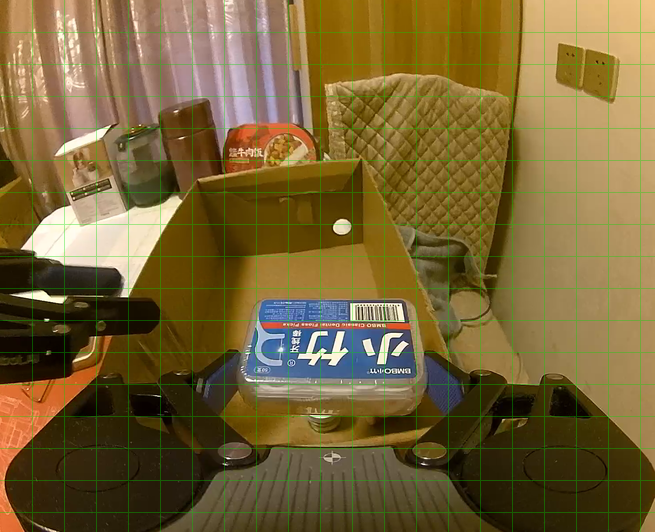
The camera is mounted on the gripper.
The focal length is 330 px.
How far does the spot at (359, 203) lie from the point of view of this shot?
42.5cm
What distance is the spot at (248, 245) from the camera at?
44.8cm
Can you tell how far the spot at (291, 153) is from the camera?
57.1cm
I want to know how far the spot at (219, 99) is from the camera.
130.6cm
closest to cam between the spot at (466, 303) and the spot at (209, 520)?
The spot at (209, 520)
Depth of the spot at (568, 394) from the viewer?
6.8cm
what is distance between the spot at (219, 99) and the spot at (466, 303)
130.0cm
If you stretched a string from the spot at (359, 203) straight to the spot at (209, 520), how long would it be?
41.0cm
